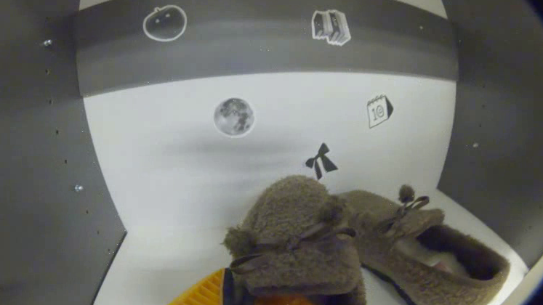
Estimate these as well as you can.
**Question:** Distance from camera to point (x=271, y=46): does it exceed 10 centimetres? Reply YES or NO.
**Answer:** YES

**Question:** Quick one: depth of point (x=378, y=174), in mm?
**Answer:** 290 millimetres

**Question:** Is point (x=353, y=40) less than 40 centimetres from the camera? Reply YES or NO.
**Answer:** YES

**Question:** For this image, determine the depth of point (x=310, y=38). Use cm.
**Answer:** 21.0 centimetres

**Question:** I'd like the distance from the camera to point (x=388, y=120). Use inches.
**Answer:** 10.4 inches

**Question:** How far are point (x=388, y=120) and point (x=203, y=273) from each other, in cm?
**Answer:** 28.8 centimetres

